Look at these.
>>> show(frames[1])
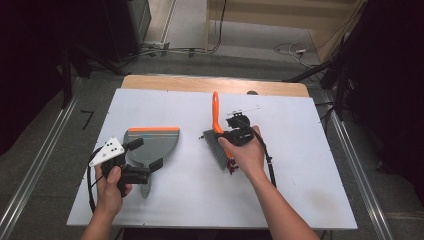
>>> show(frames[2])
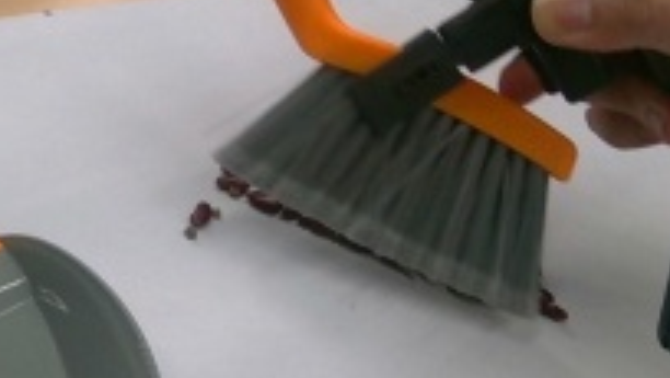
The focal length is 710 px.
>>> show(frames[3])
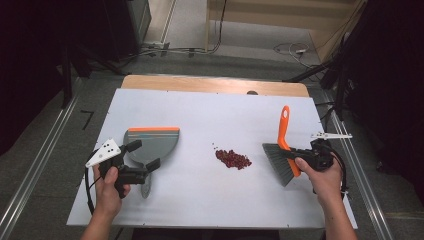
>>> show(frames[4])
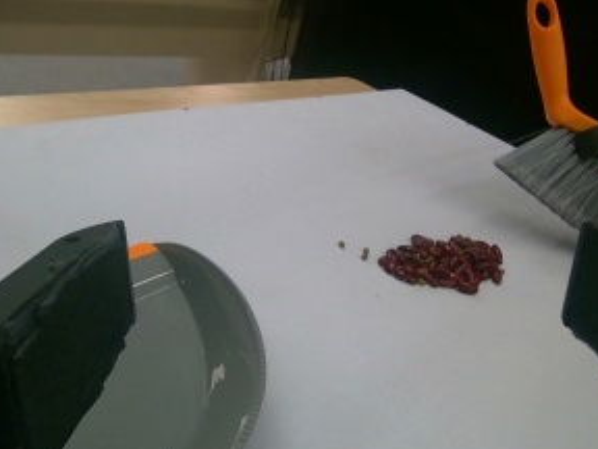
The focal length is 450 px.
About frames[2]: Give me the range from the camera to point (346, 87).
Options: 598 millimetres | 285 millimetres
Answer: 285 millimetres
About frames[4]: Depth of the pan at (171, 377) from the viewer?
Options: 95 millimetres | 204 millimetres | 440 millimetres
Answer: 204 millimetres
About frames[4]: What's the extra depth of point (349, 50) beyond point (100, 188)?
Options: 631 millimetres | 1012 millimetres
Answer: 1012 millimetres
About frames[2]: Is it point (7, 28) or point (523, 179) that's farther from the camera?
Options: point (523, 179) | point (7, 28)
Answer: point (7, 28)
